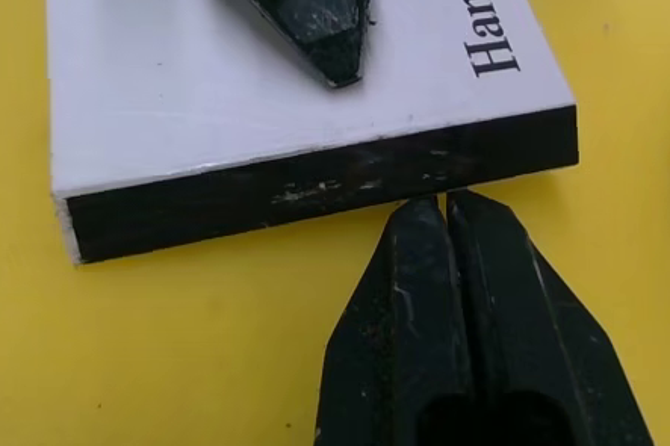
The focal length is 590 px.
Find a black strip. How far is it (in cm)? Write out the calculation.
Pixel: (321, 188)
Edge pixels: (65, 230), (576, 133)
Apparent size = √((576 − 65)² + (230 − 133)²) = 520 px
True size ≈ 8.4 cm
Depth = focal length × true size / apparent size = 590 × 8.4 / 520 = 9.5 cm
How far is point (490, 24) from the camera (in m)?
0.110
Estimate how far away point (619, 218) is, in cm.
11.2
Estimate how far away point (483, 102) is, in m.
0.100
